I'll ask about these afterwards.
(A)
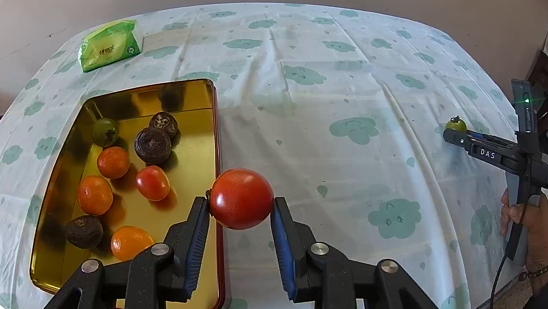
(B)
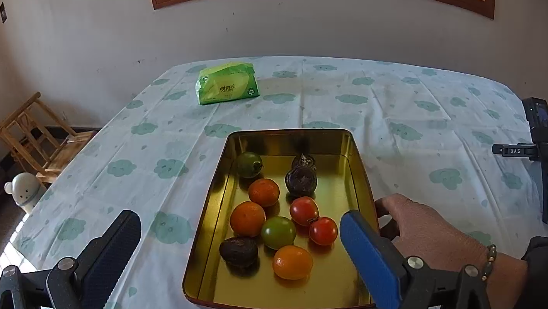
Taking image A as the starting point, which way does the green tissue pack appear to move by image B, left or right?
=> right
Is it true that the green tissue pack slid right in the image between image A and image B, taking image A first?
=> yes
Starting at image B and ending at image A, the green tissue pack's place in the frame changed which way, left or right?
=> left
